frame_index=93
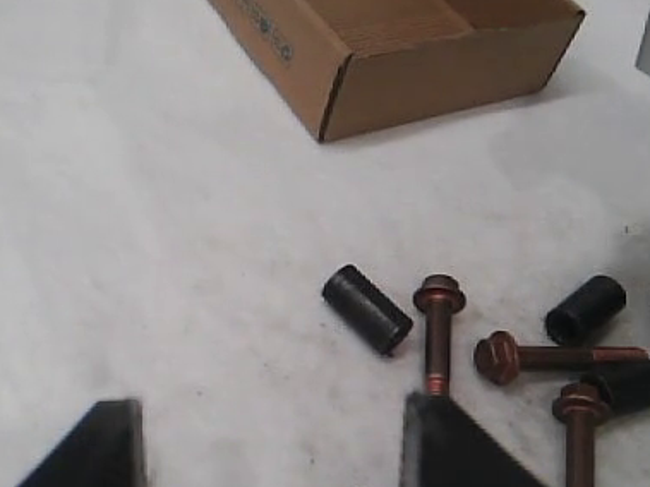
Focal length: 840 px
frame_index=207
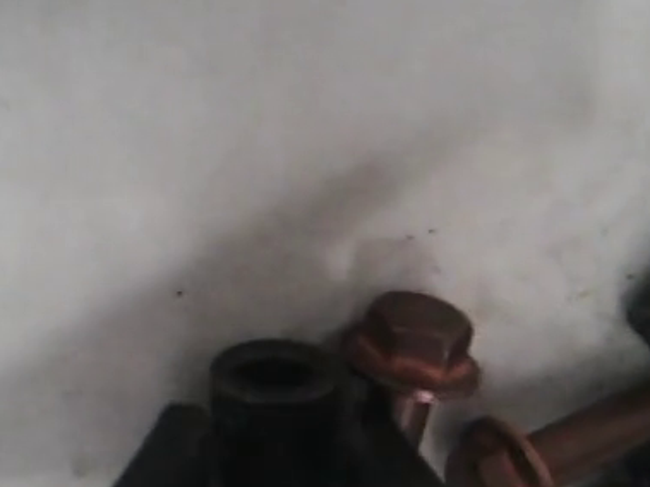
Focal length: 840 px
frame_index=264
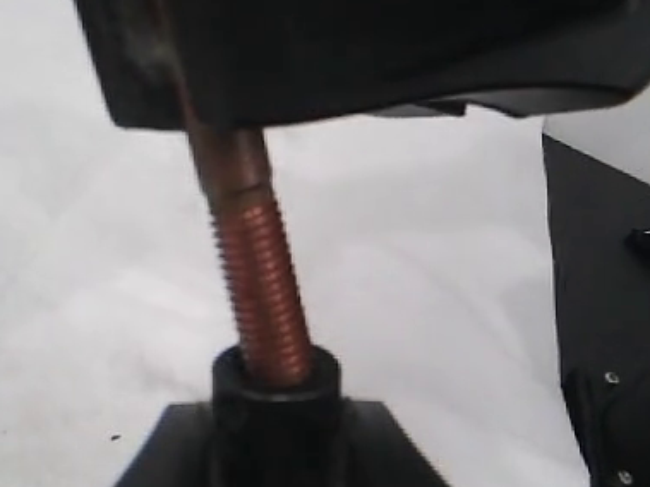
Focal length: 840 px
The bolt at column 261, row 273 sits 9.9 centimeters from the camera.
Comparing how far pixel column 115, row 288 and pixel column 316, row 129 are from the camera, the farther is pixel column 316, row 129.
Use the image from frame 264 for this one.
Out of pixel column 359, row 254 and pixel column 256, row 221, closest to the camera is pixel column 256, row 221.
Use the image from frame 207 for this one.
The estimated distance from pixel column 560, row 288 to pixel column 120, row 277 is 7.9 centimeters.
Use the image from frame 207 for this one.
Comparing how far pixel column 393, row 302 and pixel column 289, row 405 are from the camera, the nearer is pixel column 289, row 405.
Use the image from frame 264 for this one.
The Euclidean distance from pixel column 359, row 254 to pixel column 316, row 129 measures 11.0 centimeters.
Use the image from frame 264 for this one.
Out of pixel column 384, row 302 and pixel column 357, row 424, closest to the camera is pixel column 357, row 424.
